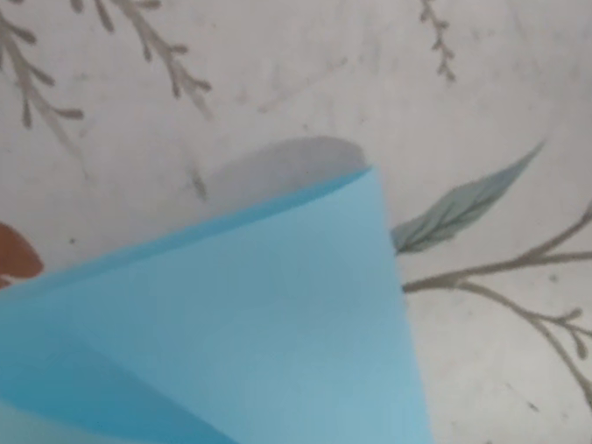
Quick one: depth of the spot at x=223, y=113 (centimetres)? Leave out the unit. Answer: 8.7
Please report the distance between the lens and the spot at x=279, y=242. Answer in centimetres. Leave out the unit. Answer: 9.1
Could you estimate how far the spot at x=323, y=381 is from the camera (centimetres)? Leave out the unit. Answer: 9.6
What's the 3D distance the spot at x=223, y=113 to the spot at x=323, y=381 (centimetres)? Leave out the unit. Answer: 4.2
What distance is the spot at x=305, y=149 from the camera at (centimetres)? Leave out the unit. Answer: 9.2
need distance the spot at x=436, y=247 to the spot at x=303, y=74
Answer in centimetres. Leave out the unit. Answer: 3.4
